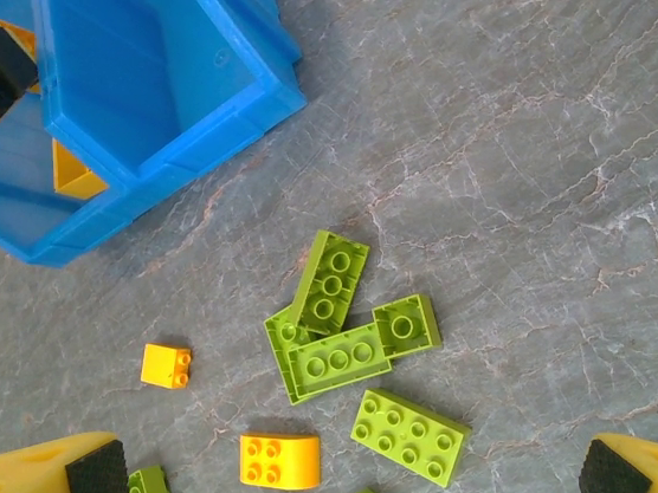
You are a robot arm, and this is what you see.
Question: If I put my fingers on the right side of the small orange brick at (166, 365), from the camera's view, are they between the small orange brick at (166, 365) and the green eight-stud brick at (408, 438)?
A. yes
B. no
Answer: A

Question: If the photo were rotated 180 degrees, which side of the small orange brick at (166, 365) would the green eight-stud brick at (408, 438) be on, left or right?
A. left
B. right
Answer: A

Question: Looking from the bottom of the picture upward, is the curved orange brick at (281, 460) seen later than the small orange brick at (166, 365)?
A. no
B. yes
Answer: A

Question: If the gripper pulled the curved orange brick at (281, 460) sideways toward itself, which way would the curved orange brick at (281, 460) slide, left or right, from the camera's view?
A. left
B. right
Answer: B

